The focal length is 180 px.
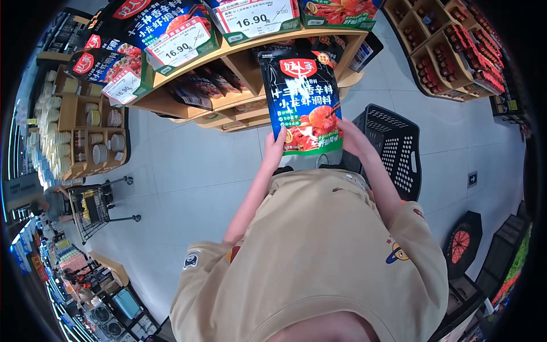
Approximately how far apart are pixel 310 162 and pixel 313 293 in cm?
125.9

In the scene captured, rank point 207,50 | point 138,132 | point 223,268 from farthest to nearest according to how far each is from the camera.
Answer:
point 138,132 > point 207,50 > point 223,268

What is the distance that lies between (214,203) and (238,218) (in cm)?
133.4

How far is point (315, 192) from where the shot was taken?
1.115 ft

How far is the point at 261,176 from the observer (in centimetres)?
39.3

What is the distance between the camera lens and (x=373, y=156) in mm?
368

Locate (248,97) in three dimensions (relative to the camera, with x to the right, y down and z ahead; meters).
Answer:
(-0.101, -0.354, 0.710)

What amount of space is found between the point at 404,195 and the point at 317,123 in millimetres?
826

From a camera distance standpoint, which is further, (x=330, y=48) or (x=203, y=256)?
(x=330, y=48)

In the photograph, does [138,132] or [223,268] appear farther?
[138,132]

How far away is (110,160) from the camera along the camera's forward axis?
4.854 ft

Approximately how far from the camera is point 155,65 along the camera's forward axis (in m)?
0.280

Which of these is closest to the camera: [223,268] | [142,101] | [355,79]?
[223,268]

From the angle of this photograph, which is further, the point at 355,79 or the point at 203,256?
the point at 355,79

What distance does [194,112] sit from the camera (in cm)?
72.9

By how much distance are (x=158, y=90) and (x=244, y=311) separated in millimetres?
626

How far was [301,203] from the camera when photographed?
0.314 meters

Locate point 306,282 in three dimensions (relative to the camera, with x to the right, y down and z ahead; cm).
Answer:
(3.8, 11.0, 15.9)

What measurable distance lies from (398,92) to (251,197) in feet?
5.645

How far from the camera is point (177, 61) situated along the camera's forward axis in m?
0.309

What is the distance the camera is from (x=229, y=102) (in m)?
0.714

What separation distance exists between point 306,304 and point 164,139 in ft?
6.516

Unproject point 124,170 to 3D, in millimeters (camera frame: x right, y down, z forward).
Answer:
(-2055, -98, 1816)
